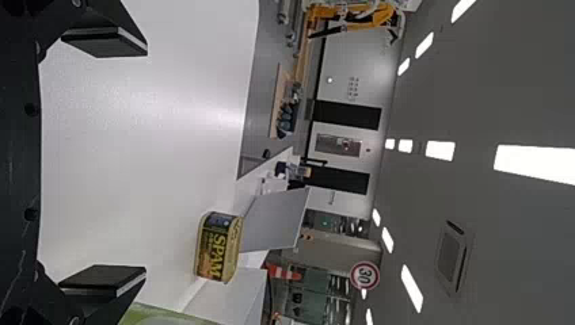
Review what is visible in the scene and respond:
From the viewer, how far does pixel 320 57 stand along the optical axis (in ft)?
31.853

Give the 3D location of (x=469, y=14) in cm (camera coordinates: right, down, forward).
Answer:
(298.1, -242.0, 475.9)

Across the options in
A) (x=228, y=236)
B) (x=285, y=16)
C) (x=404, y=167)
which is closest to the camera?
(x=228, y=236)

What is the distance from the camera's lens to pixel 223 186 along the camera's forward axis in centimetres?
49.5

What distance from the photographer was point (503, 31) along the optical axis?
11.919ft

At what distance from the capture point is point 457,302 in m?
3.538

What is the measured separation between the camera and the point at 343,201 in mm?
10015

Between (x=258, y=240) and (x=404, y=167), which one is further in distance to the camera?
(x=404, y=167)

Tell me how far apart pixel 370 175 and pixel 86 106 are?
9996 mm

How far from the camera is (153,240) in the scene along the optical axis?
0.311 metres

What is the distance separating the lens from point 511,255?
9.027ft

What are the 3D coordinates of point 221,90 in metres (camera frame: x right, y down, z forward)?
(-0.096, -0.103, 0.424)

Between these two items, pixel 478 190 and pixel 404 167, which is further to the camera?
pixel 404 167

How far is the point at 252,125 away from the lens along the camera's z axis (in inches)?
151.64

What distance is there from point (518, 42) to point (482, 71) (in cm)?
71.7

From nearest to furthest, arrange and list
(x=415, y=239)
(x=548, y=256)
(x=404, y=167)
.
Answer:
(x=548, y=256)
(x=415, y=239)
(x=404, y=167)

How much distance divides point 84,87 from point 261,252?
1.391 metres

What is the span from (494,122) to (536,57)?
31.15 inches

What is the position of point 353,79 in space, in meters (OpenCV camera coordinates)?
(2.137, -2.696, 9.584)

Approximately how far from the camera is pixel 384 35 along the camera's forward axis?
9339 millimetres

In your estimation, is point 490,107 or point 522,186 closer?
point 522,186

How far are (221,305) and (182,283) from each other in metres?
0.072

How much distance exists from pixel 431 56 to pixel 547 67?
379.8 centimetres
